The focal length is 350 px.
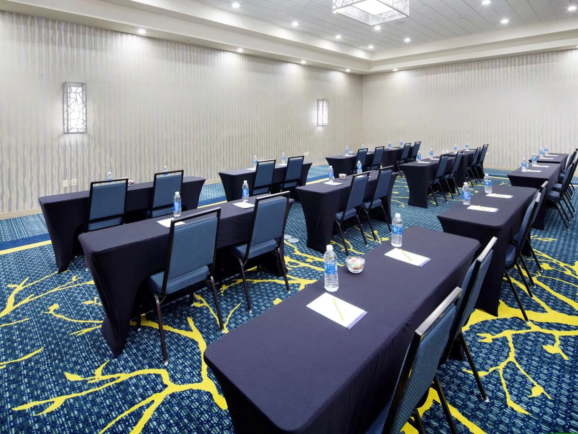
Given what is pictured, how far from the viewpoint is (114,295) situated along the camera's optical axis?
242 centimetres

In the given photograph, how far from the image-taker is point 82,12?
6.23 m

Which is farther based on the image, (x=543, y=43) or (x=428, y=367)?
(x=543, y=43)

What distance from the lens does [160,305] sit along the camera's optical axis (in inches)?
106

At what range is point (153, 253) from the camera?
2.64m

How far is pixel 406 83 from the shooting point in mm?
13469

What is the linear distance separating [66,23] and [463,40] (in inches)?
427

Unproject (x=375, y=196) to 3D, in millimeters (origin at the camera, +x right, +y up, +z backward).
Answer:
(1253, 296, -5107)

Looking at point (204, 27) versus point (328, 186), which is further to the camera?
point (204, 27)

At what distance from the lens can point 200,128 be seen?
9.03 metres

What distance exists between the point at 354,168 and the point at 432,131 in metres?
5.94

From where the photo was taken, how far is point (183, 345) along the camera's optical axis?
265cm

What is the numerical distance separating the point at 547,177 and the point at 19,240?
776 cm

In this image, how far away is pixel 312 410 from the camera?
1.11m

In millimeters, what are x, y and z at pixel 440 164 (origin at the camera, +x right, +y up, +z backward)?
(3019, 1043, -7022)

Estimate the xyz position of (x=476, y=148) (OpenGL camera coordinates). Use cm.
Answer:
(534, 194, -1007)

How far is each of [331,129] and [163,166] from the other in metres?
7.27

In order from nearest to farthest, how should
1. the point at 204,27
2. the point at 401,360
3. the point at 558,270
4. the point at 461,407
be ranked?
the point at 401,360 → the point at 461,407 → the point at 558,270 → the point at 204,27

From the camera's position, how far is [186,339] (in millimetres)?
2725

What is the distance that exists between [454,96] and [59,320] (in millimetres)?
13198

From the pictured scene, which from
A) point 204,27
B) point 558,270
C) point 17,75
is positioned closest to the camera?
point 558,270

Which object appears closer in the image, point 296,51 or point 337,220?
point 337,220

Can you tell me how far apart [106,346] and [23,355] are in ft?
1.88
